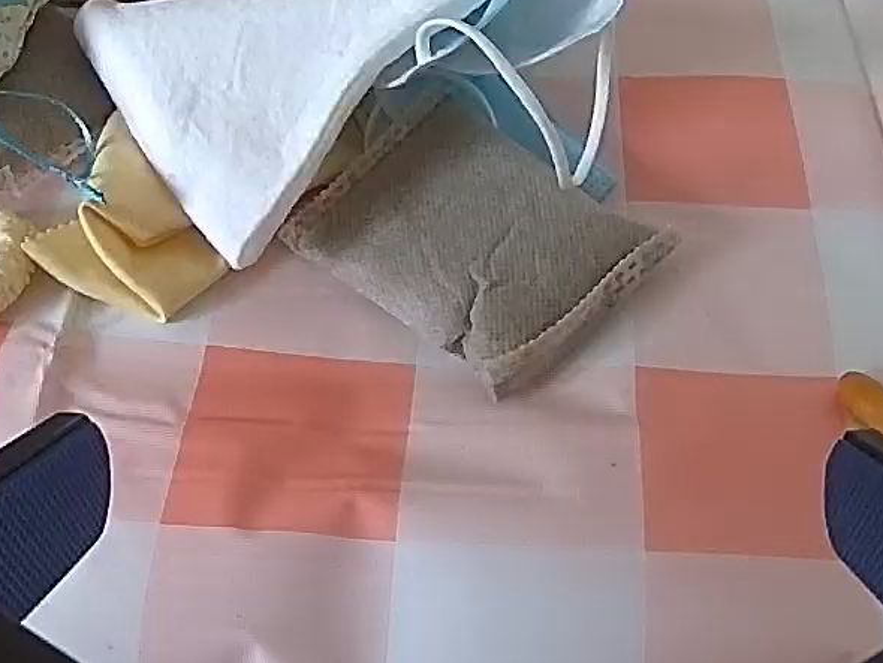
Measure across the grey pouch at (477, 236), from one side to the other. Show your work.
True size ≈ 5.8 cm
Opposite edges: (413, 327), (535, 157)
Apparent size = √((535 − 413)² + (327 − 157)²) = 209 px
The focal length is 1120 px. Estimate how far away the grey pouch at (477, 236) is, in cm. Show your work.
Depth = focal length × true size ÷ apparent size = 1120 × 5.8 ÷ 209 = 31.1 cm
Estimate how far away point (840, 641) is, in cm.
23.0
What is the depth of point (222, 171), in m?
0.289
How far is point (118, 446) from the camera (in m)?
0.262
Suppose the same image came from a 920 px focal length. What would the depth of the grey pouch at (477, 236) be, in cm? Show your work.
Depth = focal length × true size ÷ apparent size = 920 × 5.8 ÷ 209 = 25.5 cm
